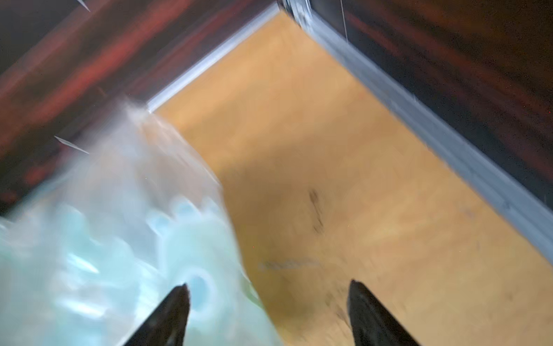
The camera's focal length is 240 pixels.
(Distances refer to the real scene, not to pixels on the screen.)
Euclidean distance point (230, 116) to point (422, 103) = 0.245 metres.
Euclidean distance point (268, 202) to point (525, 161) = 0.229 metres.
Euclidean distance point (463, 330) to point (76, 13) = 0.537 metres.
